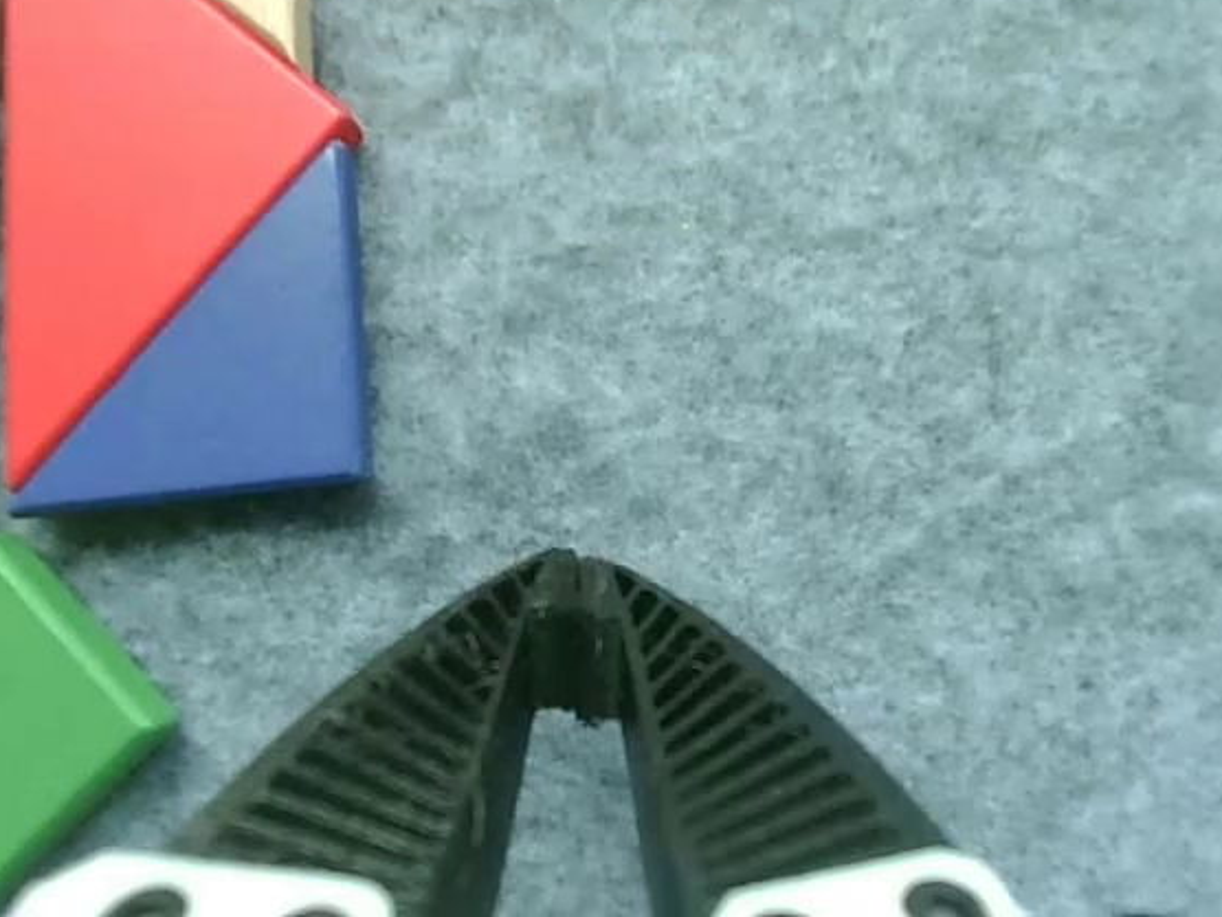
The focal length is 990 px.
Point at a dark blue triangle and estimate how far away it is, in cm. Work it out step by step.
Location: (227, 390)
Opposite edges: (171, 320), (349, 480)
Apparent span = √((349 − 171)² + (480 − 320)²) = 239 px
Actual span ≈ 3.2 cm
Distance = focal length × actual span / apparent span = 990 × 3.2 / 239 = 13.3 cm
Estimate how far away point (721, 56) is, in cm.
14.5
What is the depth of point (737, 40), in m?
0.145
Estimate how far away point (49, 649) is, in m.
0.124
